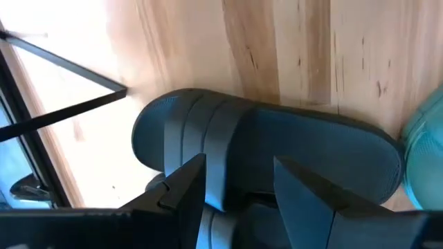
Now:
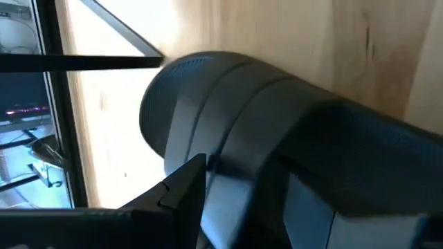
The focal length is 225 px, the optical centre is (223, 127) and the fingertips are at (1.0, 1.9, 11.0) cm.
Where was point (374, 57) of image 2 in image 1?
[258, 68]
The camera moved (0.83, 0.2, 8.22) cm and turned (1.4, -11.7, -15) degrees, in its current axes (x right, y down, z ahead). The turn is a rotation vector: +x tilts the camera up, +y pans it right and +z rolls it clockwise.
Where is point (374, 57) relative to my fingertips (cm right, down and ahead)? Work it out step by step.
Match in image 1: (258, 68)
Lens distortion: small
With the camera's turn undone = (258, 68) rotated by (-1.4, 11.7, 15) degrees = (321, 88)
Shift in x = 321 - 374 = -53 px
Pixels from centre = 321 - 223 = 98 px
Depth = (focal length * move right - pixels from centre * move ahead) / shift = (225 * 0.83 - 98 * 8.22) / (-53) = (186.75 - 805.56) / (-53) = -618.81 / (-53) = 11.7 cm
Right of the camera: about 8.0 cm
Down from the camera: about -3.7 cm
From the fingertips = (right, down, depth) - fingertips = (8.0, -3.7, 11.7) - (1.0, 1.9, 11.0) = (7.0, -5.6, 0.7) cm
Would closing now pinch that exact spot? no
